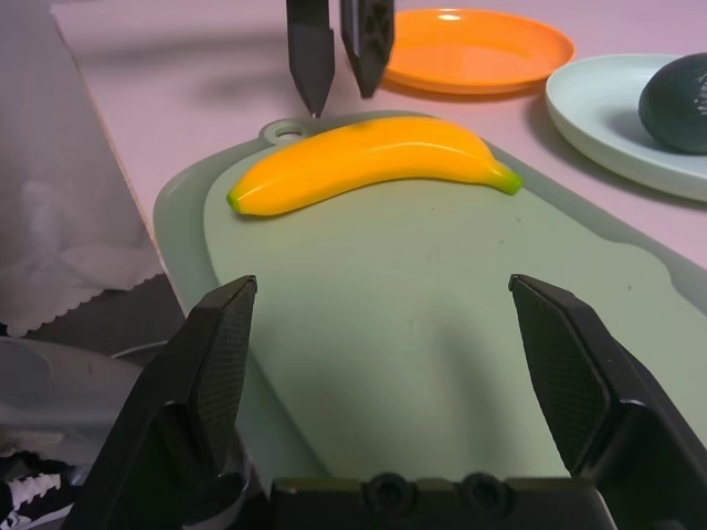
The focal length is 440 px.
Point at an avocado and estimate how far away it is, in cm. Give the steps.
Location: (674, 98)
Edge pixels: (672, 62), (672, 147)
Size in the image = 147 - 62 = 85 px
Real size ~ 4.8 cm
Distance = focal length * real size / size in the image = 440 * 4.8 / 85 = 24.8 cm
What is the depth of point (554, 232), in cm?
22.7
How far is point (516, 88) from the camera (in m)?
0.33
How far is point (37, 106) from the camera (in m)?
0.91
